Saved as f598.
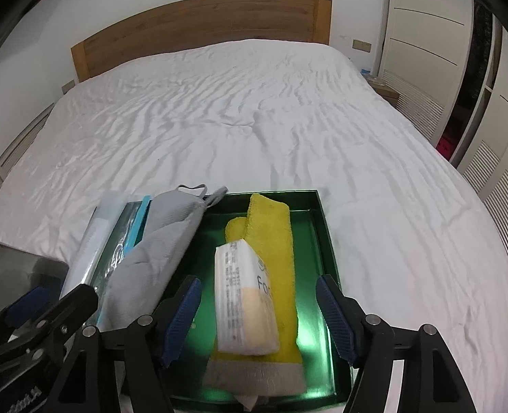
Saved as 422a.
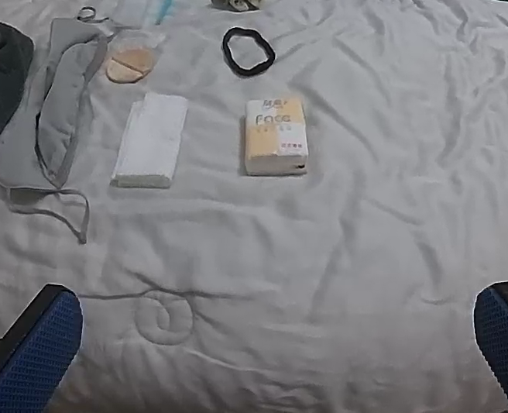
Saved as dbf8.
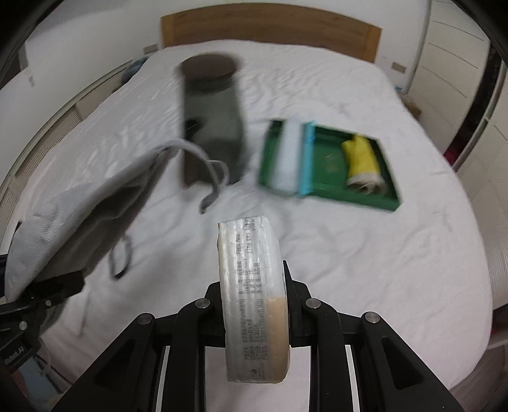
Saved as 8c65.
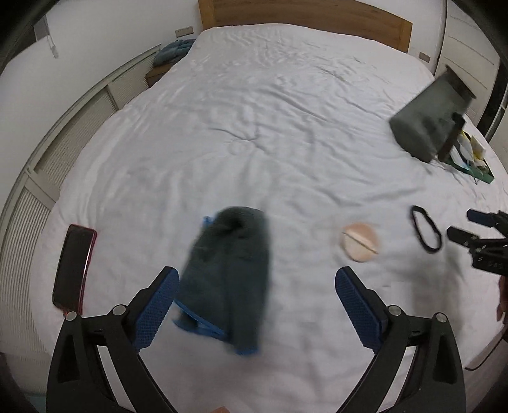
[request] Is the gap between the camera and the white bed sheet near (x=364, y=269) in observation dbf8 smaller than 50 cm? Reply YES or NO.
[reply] YES.
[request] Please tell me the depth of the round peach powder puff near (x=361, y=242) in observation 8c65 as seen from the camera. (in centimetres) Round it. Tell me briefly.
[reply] Depth: 22 cm.
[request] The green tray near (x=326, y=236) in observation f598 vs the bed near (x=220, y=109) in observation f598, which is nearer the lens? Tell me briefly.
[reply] The green tray, I think.
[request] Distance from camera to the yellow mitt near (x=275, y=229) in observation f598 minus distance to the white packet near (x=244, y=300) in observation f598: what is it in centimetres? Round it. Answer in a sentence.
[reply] Depth difference is 9 cm.
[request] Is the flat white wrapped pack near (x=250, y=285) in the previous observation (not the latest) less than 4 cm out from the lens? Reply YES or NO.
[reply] NO.
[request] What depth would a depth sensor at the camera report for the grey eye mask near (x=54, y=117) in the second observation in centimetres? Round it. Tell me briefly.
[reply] 49 cm, roughly.
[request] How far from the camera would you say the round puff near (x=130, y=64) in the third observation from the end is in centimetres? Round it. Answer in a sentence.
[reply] The round puff near (x=130, y=64) in the third observation from the end sits about 53 cm away.
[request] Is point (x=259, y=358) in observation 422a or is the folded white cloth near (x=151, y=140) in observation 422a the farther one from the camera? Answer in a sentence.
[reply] It would be the folded white cloth near (x=151, y=140) in observation 422a.
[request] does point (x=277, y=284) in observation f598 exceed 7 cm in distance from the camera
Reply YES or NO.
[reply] YES.
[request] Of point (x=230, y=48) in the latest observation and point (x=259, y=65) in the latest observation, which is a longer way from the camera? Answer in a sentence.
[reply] It would be point (x=230, y=48) in the latest observation.
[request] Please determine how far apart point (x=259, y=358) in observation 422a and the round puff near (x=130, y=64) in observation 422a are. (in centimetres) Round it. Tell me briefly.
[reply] Somewhere around 36 cm.
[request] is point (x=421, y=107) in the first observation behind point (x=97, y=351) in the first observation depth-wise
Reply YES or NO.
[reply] YES.
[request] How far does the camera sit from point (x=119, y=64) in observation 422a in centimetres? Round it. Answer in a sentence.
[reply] The depth is 54 cm.
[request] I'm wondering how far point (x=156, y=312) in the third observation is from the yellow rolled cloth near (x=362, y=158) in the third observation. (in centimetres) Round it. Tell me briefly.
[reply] Straight line: 50 cm.
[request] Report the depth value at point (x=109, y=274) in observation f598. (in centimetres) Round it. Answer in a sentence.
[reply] The camera is 17 cm from point (x=109, y=274) in observation f598.
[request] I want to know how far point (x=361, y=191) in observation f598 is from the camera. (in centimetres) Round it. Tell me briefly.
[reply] Around 26 cm.
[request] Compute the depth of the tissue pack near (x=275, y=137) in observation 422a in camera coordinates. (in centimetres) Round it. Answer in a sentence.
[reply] It's about 46 cm away.
